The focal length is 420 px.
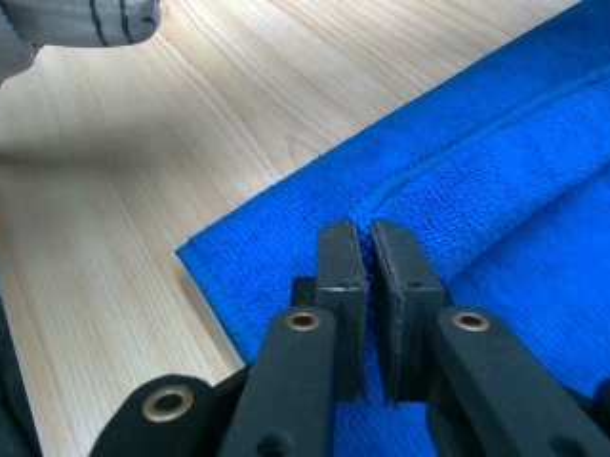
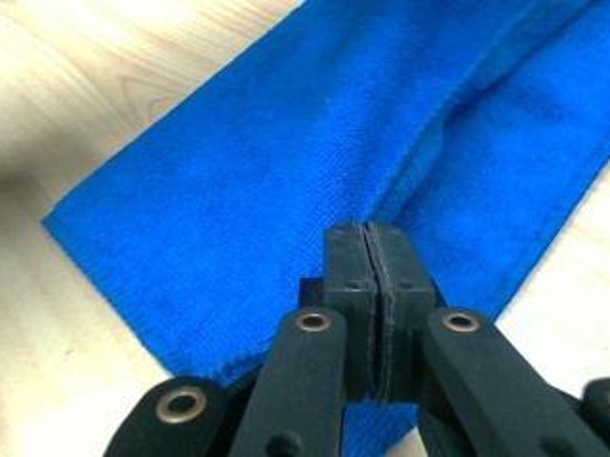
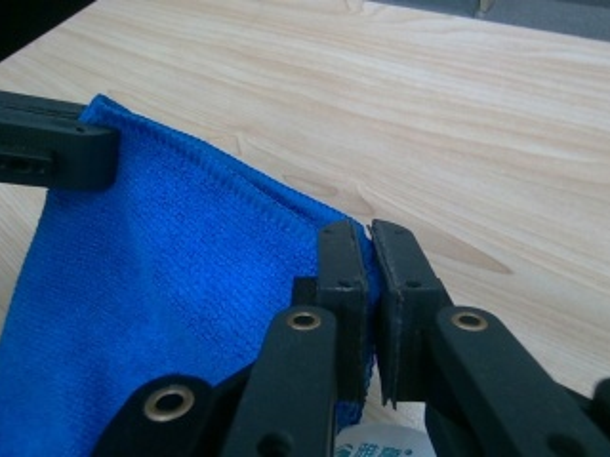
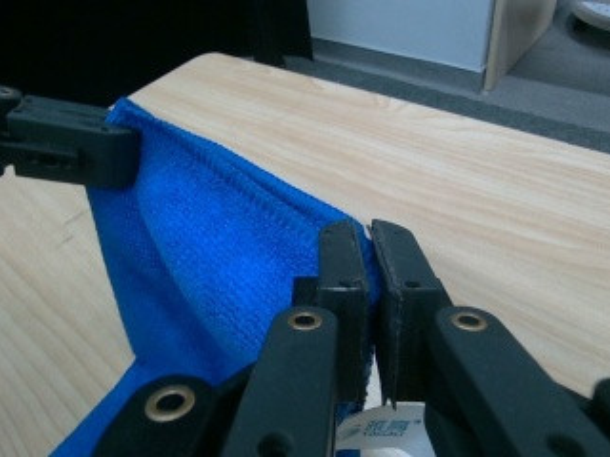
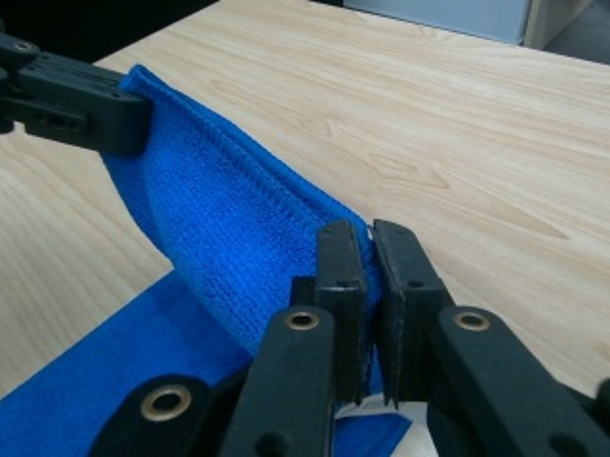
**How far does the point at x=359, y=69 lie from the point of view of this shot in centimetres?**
36.9

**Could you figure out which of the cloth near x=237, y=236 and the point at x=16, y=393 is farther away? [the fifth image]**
point at x=16, y=393

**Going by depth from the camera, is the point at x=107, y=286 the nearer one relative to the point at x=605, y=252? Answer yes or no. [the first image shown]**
No

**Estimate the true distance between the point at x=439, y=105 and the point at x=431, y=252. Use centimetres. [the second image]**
6.3

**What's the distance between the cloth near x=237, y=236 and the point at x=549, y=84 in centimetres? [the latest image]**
30.5

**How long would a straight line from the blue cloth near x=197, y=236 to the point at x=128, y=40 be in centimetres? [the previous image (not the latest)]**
119.2

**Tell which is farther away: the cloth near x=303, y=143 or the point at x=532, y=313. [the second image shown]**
cloth near x=303, y=143

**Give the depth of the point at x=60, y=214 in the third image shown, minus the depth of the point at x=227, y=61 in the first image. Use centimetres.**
-7.4

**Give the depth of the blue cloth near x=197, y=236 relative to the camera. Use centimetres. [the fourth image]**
12.7

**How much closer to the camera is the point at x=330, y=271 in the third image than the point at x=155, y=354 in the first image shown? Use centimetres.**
6.1

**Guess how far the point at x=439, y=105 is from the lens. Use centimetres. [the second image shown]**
15.3

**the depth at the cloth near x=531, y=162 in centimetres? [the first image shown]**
13.7

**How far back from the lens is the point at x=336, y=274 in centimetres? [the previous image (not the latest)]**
8.0

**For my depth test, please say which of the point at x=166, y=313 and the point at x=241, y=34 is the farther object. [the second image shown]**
point at x=241, y=34

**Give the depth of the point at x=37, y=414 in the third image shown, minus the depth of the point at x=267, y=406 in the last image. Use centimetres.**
8.5

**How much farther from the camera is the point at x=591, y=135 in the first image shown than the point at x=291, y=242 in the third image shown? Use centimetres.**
4.0

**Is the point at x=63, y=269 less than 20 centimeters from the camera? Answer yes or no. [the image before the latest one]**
No

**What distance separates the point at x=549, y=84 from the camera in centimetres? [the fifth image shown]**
30.9

